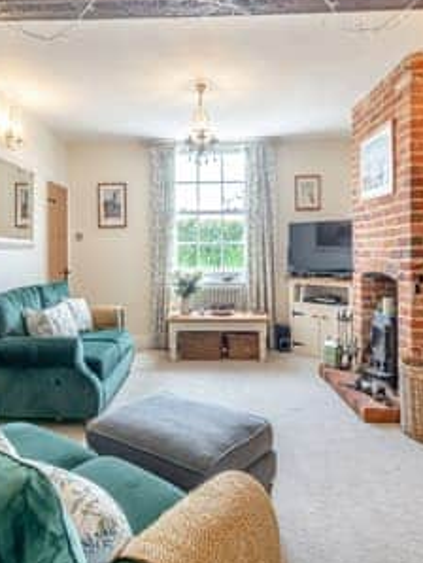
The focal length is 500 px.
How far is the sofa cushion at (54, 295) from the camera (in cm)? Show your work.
Endpoints: (40, 293), (69, 293)
Real size ≈ 27.6 cm
Size in the image = 69 - 40 = 29 px
Distance = focal length * real size / size in the image = 500 * 27.6 / 29 = 475.9 cm
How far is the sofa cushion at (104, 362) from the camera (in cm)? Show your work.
Endpoints: (101, 341), (101, 380)
Real size ≈ 29.7 cm
Size in the image = 380 - 341 = 39 px
Distance = focal length * real size / size in the image = 500 * 29.7 / 39 = 380.8 cm
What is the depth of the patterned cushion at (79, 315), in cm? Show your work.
Endpoints: (74, 297), (90, 331)
Real size ≈ 34.5 cm
Size in the image = sqrt((90 - 74)^2 + (331 - 297)^2) = 38 px
Distance = focal length * real size / size in the image = 500 * 34.5 / 38 = 453.9 cm
